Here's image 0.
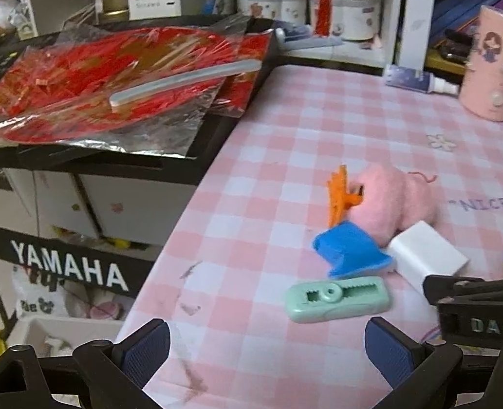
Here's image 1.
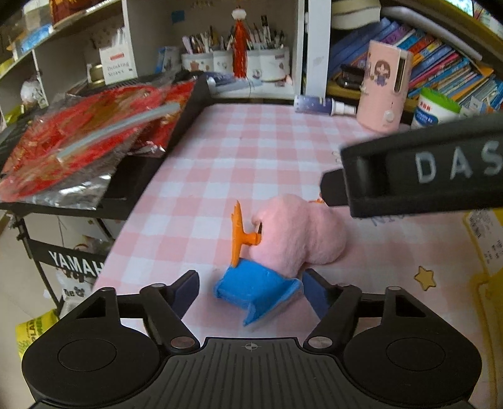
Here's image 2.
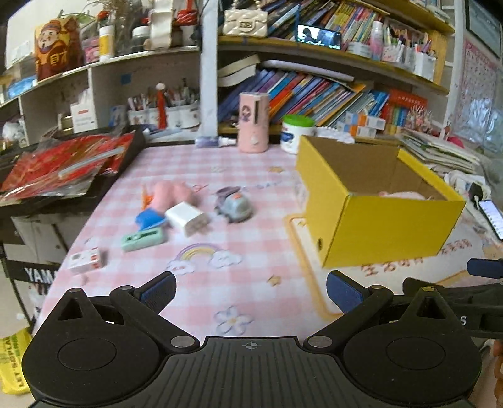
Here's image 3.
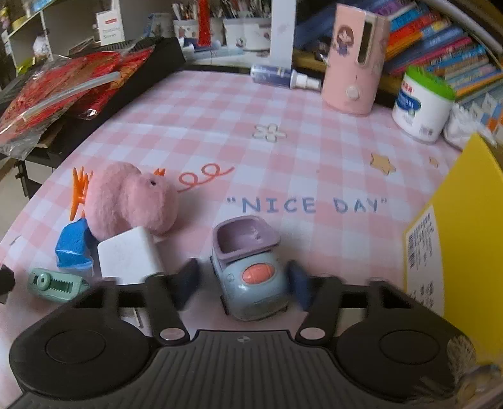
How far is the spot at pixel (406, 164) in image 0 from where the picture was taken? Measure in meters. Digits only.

0.358

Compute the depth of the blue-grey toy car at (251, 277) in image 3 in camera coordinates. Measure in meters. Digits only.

0.110

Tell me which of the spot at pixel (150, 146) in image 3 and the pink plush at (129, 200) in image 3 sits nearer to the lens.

pink plush at (129, 200) in image 3

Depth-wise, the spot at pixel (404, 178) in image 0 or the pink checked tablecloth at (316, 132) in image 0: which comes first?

spot at pixel (404, 178) in image 0

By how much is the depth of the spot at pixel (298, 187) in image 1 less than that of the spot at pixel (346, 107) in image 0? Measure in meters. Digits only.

0.199

